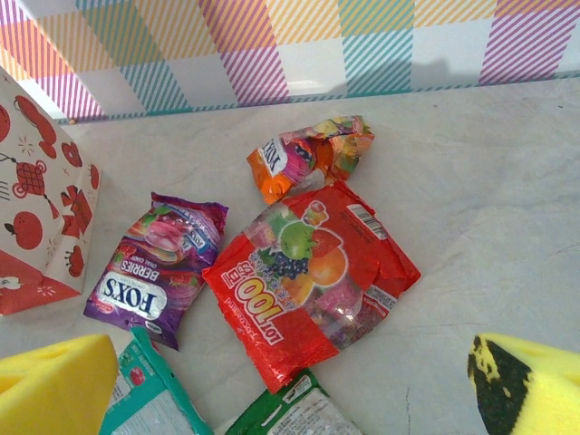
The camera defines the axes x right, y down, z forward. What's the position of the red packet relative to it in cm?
2.4, 5.5, 31.1

